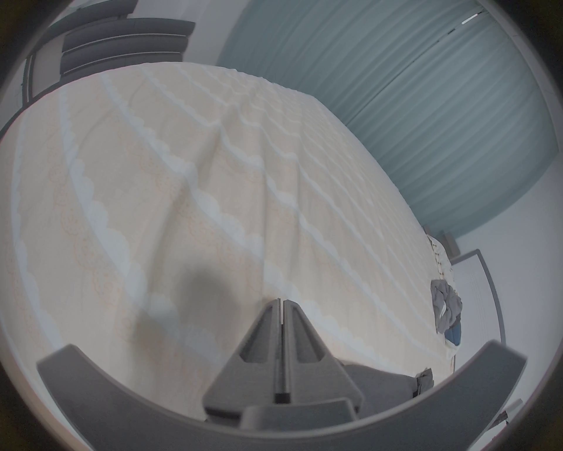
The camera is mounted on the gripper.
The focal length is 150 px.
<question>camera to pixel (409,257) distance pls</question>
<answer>approx. 38.1 cm</answer>
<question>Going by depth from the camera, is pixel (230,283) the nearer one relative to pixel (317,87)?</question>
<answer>yes</answer>
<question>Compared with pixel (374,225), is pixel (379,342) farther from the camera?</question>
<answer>no</answer>
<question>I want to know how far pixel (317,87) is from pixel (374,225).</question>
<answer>approx. 136.3 cm</answer>
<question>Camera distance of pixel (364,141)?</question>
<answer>approx. 110.3 cm</answer>
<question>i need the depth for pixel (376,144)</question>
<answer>approx. 106.5 cm</answer>
